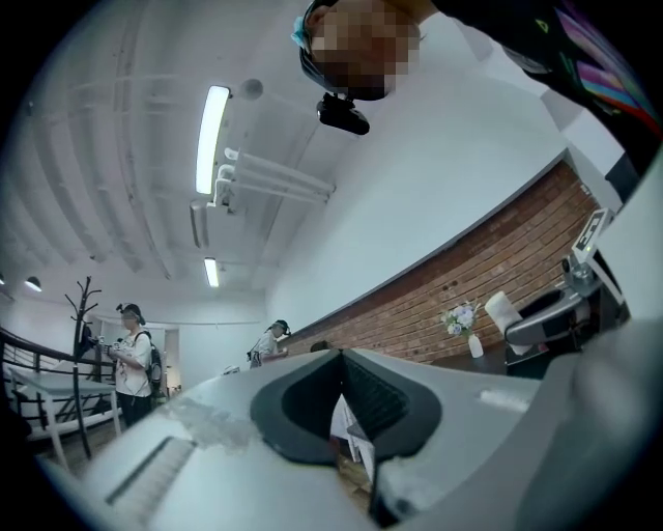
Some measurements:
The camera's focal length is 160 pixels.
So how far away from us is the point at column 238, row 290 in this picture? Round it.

Roughly 391 centimeters.

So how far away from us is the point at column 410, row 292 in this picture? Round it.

Roughly 110 centimeters.

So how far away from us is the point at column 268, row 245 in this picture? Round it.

Roughly 284 centimeters.

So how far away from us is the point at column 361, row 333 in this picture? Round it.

Roughly 148 centimeters.

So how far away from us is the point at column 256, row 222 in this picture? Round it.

Roughly 235 centimeters.

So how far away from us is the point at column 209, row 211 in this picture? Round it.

Roughly 157 centimeters.

